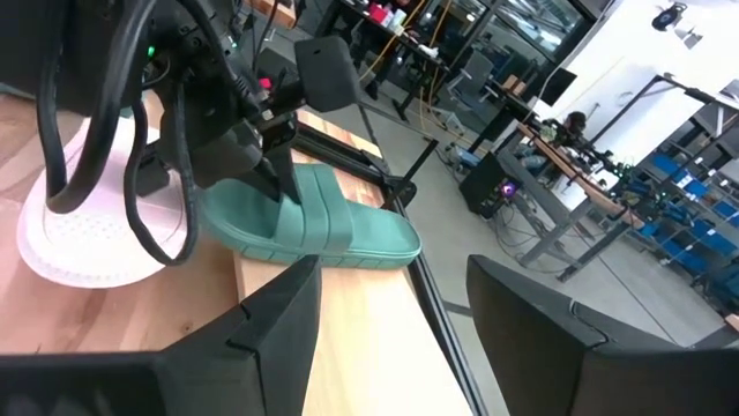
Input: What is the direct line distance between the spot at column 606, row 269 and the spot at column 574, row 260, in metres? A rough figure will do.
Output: About 1.35 metres apart.
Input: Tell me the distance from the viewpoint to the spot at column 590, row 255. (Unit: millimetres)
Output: About 3346 millimetres.
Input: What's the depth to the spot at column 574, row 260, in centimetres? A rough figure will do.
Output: It's about 335 centimetres away.
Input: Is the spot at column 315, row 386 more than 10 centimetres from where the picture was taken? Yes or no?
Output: Yes
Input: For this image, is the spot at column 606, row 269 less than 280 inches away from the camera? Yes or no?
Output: Yes
